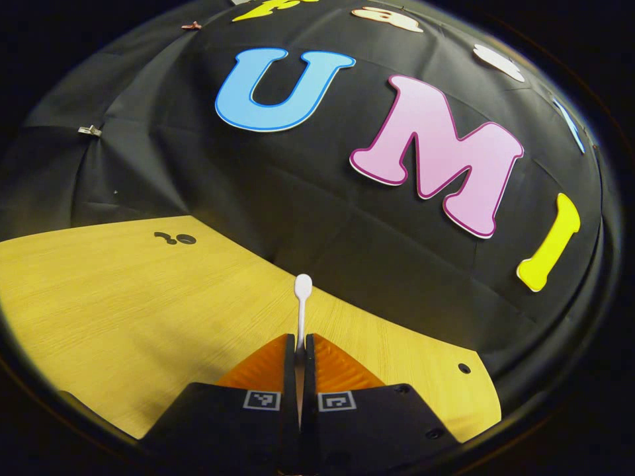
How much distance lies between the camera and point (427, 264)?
1.350 ft

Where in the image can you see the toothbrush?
(302, 301)

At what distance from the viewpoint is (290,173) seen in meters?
0.430

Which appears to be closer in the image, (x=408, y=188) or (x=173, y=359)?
(x=173, y=359)

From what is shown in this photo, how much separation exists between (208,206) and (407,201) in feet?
1.658

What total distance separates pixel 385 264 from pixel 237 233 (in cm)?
38.2

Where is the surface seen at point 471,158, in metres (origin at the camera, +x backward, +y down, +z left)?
(-0.322, -0.186, -0.322)

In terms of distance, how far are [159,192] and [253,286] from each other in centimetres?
46.4

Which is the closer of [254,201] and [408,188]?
[408,188]

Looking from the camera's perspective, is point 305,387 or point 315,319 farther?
point 315,319

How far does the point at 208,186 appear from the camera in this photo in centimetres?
50.3

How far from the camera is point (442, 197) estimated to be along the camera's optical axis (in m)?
0.366

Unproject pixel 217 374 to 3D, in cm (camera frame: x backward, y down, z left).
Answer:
(-17.7, 18.1, 11.4)

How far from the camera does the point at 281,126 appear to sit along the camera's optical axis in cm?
39.1

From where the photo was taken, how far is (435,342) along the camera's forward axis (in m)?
0.435

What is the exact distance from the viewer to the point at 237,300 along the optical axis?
0.334 m

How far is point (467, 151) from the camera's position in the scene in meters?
0.319

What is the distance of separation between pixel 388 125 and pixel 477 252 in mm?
352
